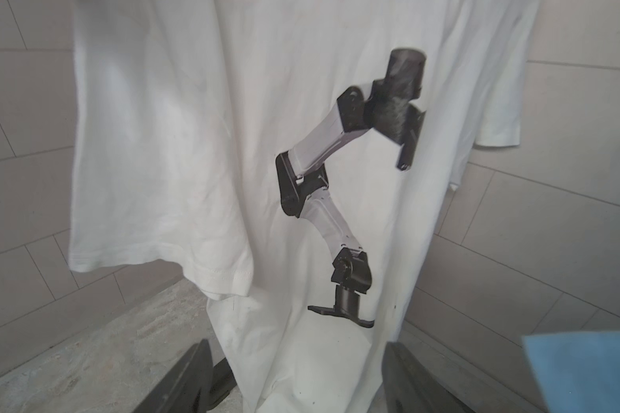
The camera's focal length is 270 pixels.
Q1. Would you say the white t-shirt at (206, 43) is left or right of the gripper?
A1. Should be left.

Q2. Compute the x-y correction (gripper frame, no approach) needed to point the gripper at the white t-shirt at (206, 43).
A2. Move 2.8 in to the left and 3.9 in up.

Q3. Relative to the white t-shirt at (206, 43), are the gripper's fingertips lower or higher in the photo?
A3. The gripper's fingertips are lower in the photo.

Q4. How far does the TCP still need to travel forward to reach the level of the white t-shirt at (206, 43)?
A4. About 6.7 in.

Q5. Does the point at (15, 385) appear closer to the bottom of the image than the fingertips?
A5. Yes.

